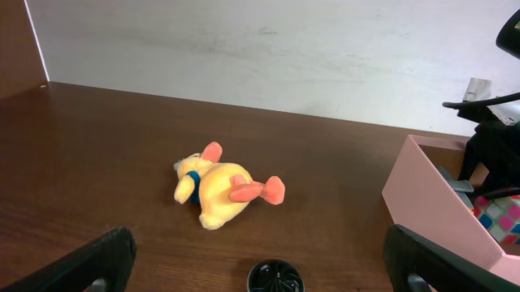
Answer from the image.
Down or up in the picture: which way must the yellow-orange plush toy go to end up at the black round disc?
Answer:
Down
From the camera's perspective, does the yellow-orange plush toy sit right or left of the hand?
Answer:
Left
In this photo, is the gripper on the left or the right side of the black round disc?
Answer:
Left
